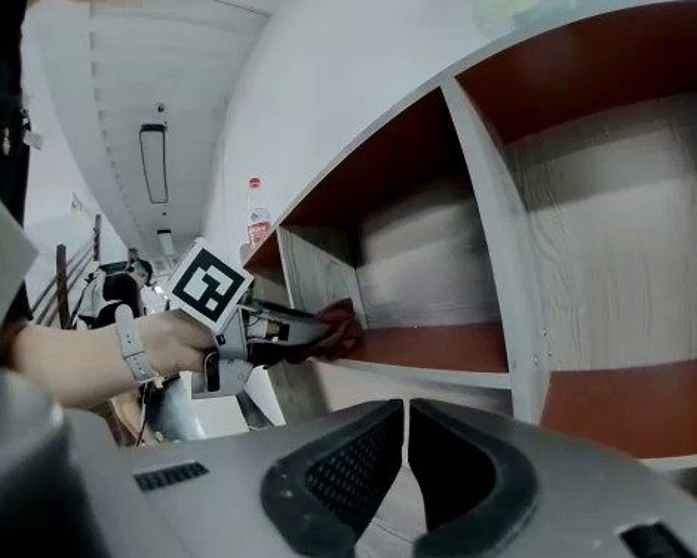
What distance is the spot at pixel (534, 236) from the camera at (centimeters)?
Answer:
~18.3 cm
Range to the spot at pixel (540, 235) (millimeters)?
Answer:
~178 mm
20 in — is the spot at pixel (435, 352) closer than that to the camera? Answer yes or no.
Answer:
yes
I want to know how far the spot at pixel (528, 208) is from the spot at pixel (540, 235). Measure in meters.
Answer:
~0.032 m
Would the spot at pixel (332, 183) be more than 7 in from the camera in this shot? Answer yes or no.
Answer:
yes
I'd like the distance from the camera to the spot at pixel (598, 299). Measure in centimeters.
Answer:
~13.3 cm
